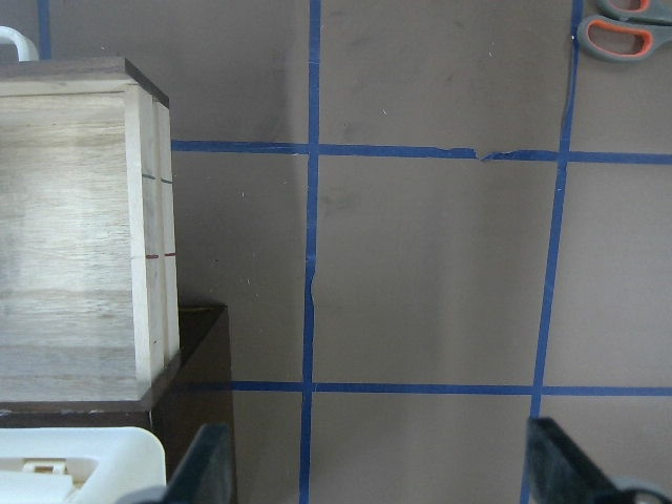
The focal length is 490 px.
the point at (113, 394)-the point at (233, 161) closer to camera = point at (113, 394)
the point at (53, 287)-the point at (334, 418) closer to camera = point at (53, 287)
distance the point at (243, 175) to the point at (113, 394) (cm) = 21.8
